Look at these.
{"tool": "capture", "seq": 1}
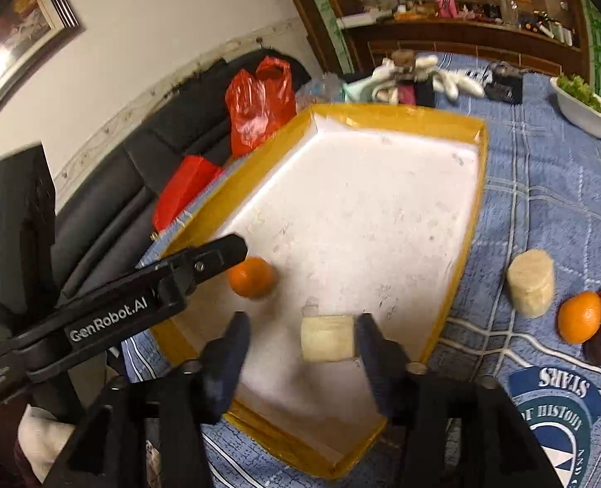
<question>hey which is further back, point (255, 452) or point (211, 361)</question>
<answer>point (255, 452)</answer>
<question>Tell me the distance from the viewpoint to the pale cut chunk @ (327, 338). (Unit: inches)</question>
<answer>5.4</answer>
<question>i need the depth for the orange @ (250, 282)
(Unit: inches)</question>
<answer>7.1</answer>
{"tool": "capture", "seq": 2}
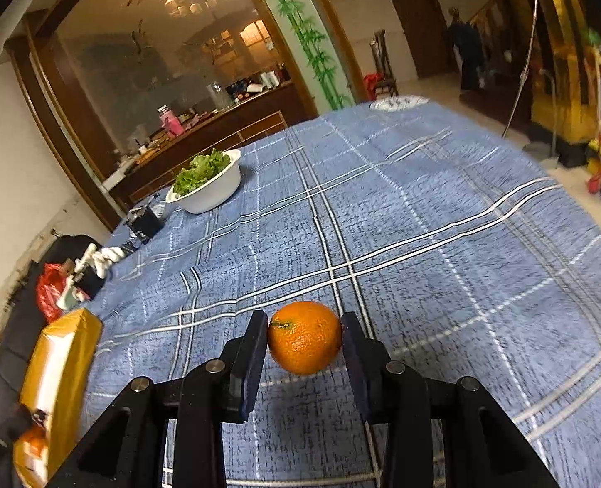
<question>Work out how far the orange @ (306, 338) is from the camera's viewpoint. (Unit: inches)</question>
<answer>4.3</answer>
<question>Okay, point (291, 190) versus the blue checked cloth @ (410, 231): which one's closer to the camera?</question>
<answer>blue checked cloth @ (410, 231)</answer>
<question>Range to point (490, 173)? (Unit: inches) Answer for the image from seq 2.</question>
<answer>7.8</answer>
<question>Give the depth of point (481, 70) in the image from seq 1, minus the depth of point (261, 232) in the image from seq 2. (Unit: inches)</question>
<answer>2.2</answer>
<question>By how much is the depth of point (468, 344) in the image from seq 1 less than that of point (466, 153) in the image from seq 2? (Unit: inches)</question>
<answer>4.5</answer>
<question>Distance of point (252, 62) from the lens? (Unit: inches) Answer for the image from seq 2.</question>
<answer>38.7</answer>
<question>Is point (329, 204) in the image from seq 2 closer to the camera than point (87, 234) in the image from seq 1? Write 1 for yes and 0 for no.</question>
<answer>1</answer>
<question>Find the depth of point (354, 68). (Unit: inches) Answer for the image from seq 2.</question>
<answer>35.7</answer>
